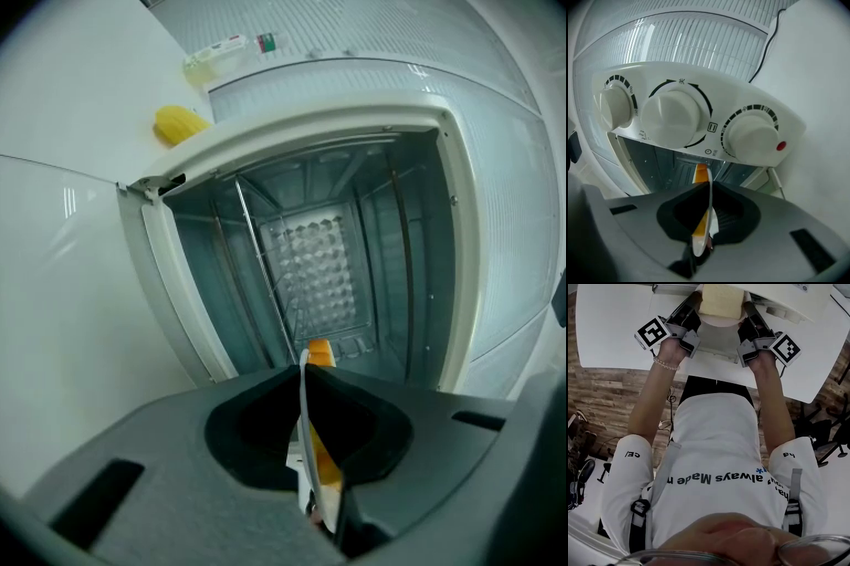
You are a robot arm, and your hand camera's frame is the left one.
Estimate the distance that separates the spot at pixel <308, 195> and the spot at pixel <214, 388>. Measure in cm. Round it. Tell me briefly.

Somewhere around 25 centimeters.

Tell me how far into the scene the spot at pixel <183, 289> sits, measured from the camera. Measure in cm. Round it. Tell me briefly.

12 centimeters from the camera.

the spot at pixel <214, 388> vs the microwave at <319, 254>, which is further away
Tell me briefly.

The microwave at <319, 254> is the more distant one.

Is the spot at pixel <308, 195> less than 17 centimeters from the camera? (Y/N)

N.

Is it the case that the spot at pixel <346, 295> is closer to the camera than the spot at pixel <330, 198>? (Y/N)

N.

